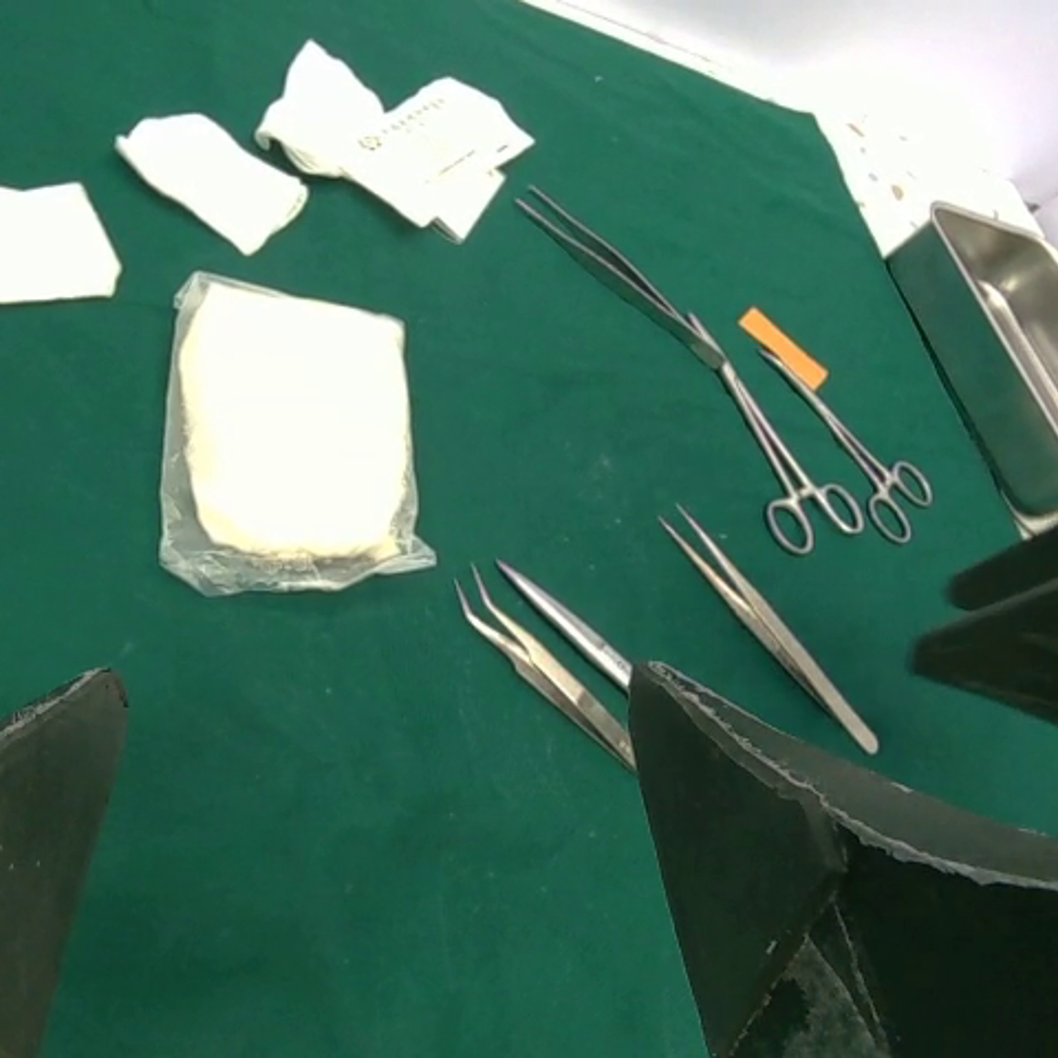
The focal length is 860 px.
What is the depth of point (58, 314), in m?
0.293
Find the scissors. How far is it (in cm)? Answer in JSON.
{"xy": [790, 527], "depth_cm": 41.3}
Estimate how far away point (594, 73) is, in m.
0.532
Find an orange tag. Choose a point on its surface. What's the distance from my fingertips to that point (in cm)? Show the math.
Where the fingertips would meet: at (376, 678), depth ≈ 14.8 cm
Orange tag: at (765, 331), depth ≈ 48.3 cm
Ahead = object depth − fingertip depth = 48.3 − 14.8 = 33.5 cm
Right of the fingertips ≈ 20.1 cm
Down from the fingertips ≈ -14.0 cm
Distance = √(ahead² + right² + down²) = √(33.5² + 20.1² + (-14.0)²) = 41.5 cm
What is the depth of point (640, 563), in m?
0.359
